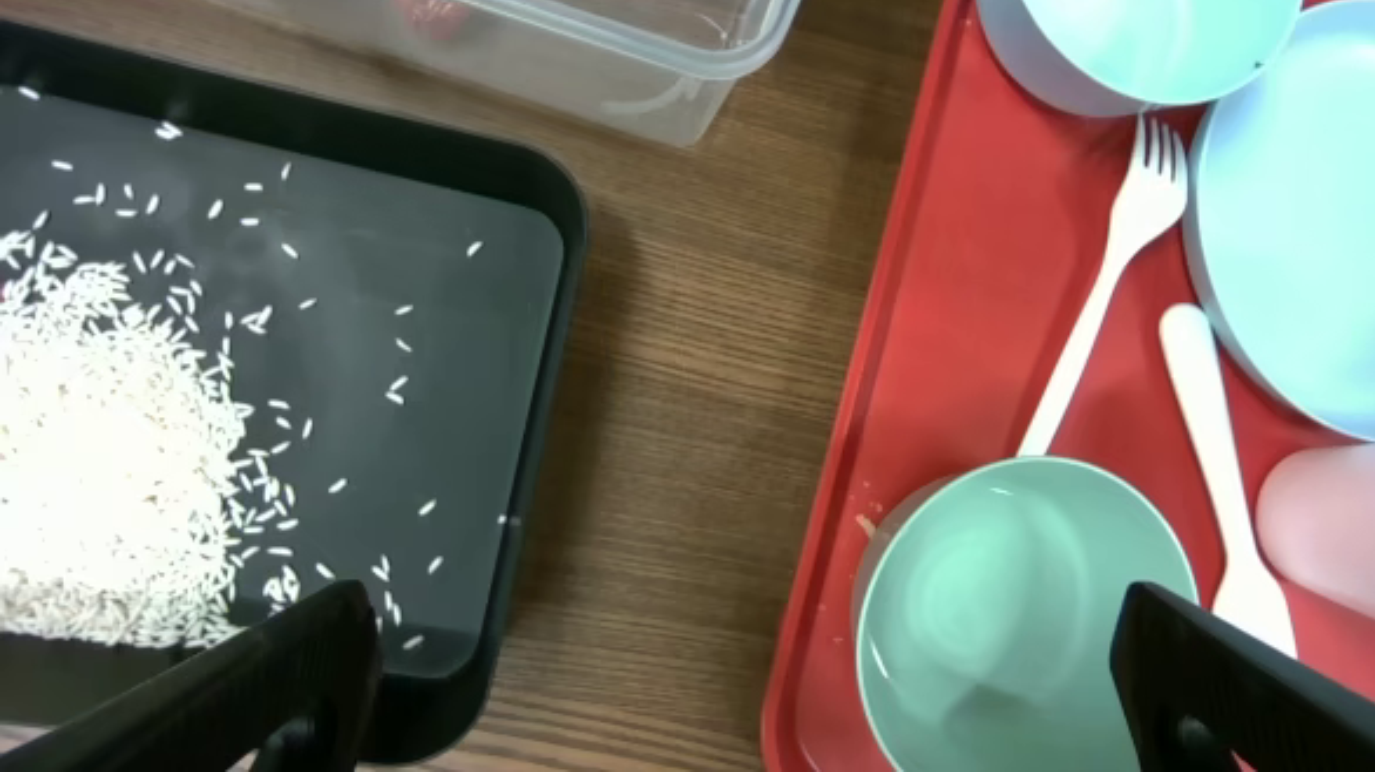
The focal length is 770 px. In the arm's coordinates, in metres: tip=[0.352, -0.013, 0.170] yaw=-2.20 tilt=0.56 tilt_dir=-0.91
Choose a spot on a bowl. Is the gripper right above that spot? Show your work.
Bowl: pixel (1139, 17)
Going straight down, the gripper lands at: (664, 484)
Offset right in the image ≈ 0.190 m
Offset up in the image ≈ 0.189 m
Image right, in the arm's axes = (cos(yaw), sin(yaw)) = (cos(-2.20), sin(-2.20)) = (-0.589, -0.808)
Image up, in the arm's axes = (-sin(yaw), cos(yaw)) = (0.808, -0.589)
Move = offset right × image right + offset up × image up = 0.190 × (-0.589, -0.808) + 0.189 × (0.808, -0.589) = (0.041, -0.265) m
Target = tip + move = (0.352, -0.013) + (0.041, -0.265) = (0.393, -0.278) m
Distance to move = √(0.041² + (-0.265)²) = 0.268 m
Lined up (within 0.02 m)? 0.268 ≥ 0.02, so no
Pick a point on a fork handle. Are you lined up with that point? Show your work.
Fork handle: pixel (1061, 388)
Going straight down, the gripper lands at: (664, 484)
Offset right in the image ≈ 0.150 m
Offset up in the image ≈ 0.035 m
Image right, in the arm's axes = (cos(yaw), sin(yaw)) = (cos(-2.20), sin(-2.20)) = (-0.589, -0.808)
Image up, in the arm's axes = (-sin(yaw), cos(yaw)) = (0.808, -0.589)
Move = offset right × image right + offset up × image up = 0.150 × (-0.589, -0.808) + 0.035 × (0.808, -0.589) = (-0.060, -0.142) m
Target = tip + move = (0.352, -0.013) + (-0.060, -0.142) = (0.292, -0.155) m
Distance to move = √((-0.060)² + (-0.142)²) = 0.154 m
Lined up (within 0.02 m)? 0.154 ≥ 0.02, so no
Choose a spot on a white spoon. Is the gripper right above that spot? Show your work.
White spoon: pixel (1249, 606)
Going straight down, the gripper lands at: (664, 484)
Offset right in the image ≈ 0.231 m
Offset up in the image ≈ -0.051 m
Image right, in the arm's axes = (cos(yaw), sin(yaw)) = (cos(-2.20), sin(-2.20)) = (-0.589, -0.808)
Image up, in the arm's axes = (-sin(yaw), cos(yaw)) = (0.808, -0.589)
Move = offset right × image right + offset up × image up = 0.231 × (-0.589, -0.808) + (-0.051) × (0.808, -0.589) = (-0.177, -0.157) m
Target = tip + move = (0.352, -0.013) + (-0.177, -0.157) = (0.175, -0.170) m
Distance to move = √((-0.177)² + (-0.157)²) = 0.237 m
Lined up (within 0.02 m)? 0.237 ≥ 0.02, so no
